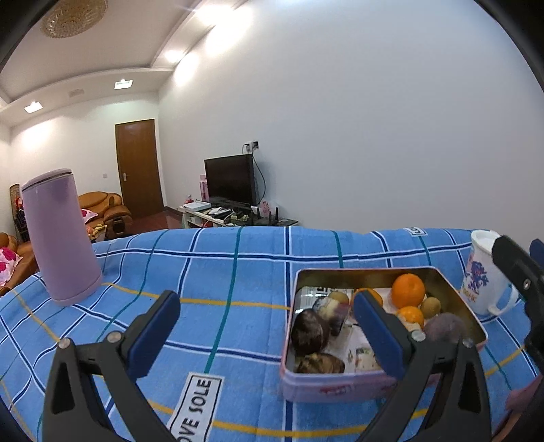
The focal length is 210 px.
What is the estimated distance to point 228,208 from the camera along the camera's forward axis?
78.45 inches

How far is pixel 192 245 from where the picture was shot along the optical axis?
33.4cm

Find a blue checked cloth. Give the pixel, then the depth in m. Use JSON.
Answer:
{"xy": [238, 272], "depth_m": 0.298}

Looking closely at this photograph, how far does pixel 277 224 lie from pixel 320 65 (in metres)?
1.219

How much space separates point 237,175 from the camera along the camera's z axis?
1.800 meters

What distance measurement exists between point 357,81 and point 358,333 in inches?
52.49

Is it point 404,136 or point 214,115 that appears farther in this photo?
point 214,115

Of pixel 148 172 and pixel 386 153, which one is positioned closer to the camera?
pixel 386 153

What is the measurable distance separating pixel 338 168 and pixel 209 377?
1322 mm

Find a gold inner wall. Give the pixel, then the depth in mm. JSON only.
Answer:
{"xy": [360, 277], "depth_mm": 244}

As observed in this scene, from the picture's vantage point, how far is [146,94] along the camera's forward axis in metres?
3.172

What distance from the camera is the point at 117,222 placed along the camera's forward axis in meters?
2.613

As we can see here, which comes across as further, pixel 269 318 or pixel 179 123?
pixel 179 123

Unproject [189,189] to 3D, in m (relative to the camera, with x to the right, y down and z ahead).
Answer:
(-1.171, -0.656, 3.001)

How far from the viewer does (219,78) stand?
1793 millimetres

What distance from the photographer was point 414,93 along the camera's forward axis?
70.6cm

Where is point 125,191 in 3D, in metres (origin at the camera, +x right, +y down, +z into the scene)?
(-2.837, -0.833, 3.477)

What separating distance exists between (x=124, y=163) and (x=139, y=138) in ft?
2.016

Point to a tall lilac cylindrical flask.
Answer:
[60,234]

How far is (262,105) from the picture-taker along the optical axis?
1520mm
